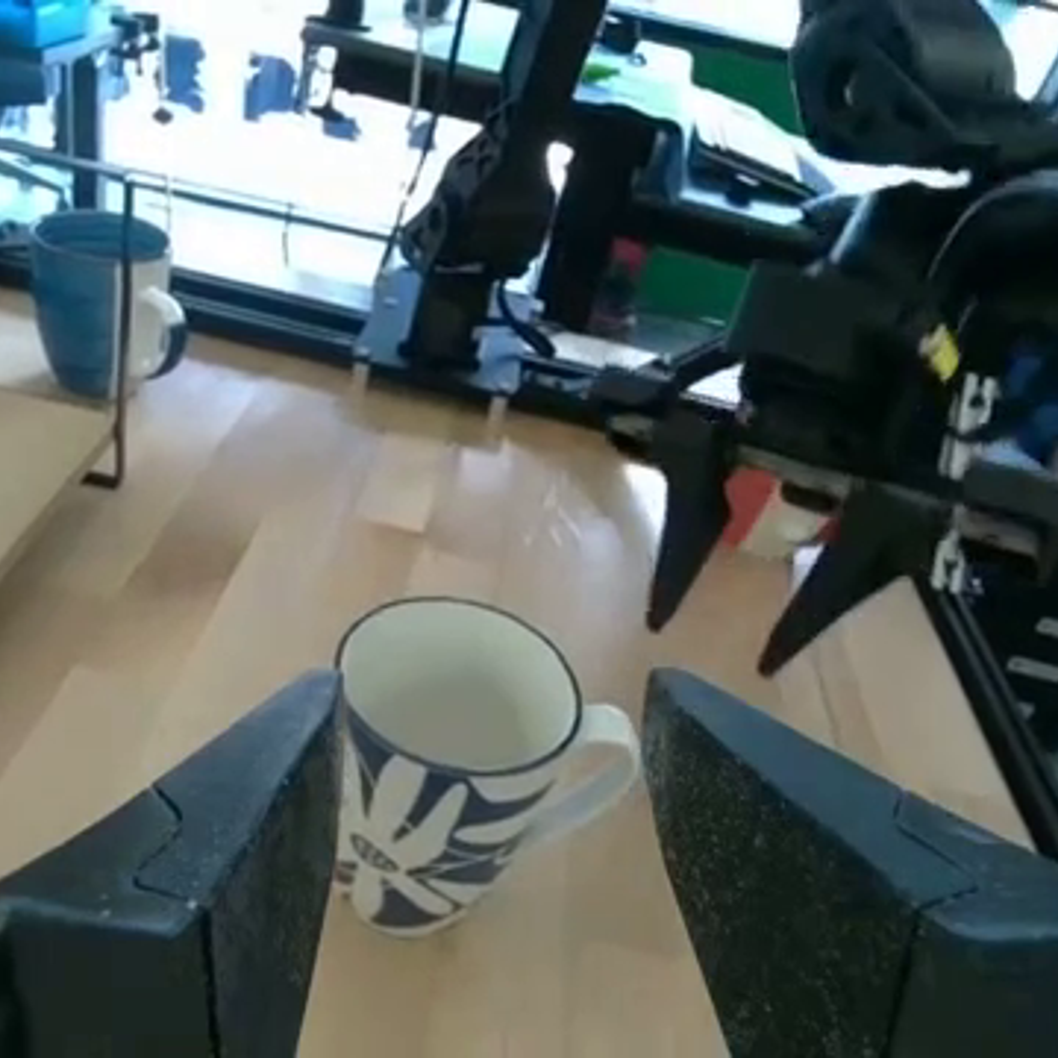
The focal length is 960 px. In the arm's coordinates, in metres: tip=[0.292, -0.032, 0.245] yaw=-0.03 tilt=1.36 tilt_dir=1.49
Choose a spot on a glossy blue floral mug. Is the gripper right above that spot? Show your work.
Glossy blue floral mug: pixel (456, 797)
Going straight down, the gripper lands: below the picture
Gap right in the picture ≈ 0.035 m
Gap up in the picture ≈ 0.113 m
Picture right, in the arm's axes = (cos(yaw), sin(yaw)) = (cos(-0.03), sin(-0.03)) = (1.000, -0.030)
Picture up, in the arm's axes = (-sin(yaw), cos(yaw)) = (0.030, 1.000)
Move = gap right × picture right + gap up × picture up = 0.035 × (1.000, -0.030) + 0.113 × (0.030, 1.000) = (0.038, 0.112) m
Goal = tip + move = (0.292, -0.032) + (0.038, 0.112) = (0.330, 0.080) m
Length of the move = √(0.038² + 0.112²) = 0.118 m
Lined up (within 0.02 m)? 0.118 ≥ 0.02, so no
